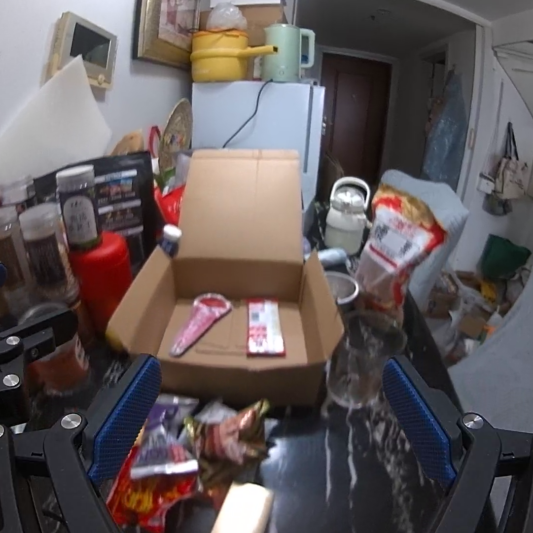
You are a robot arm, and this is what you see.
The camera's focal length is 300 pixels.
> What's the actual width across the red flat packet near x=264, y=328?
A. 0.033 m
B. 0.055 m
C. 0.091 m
B
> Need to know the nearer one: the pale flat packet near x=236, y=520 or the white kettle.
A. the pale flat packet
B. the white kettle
A
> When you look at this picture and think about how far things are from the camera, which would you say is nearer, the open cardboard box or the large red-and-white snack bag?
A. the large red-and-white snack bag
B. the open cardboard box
B
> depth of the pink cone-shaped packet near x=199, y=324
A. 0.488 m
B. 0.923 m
A
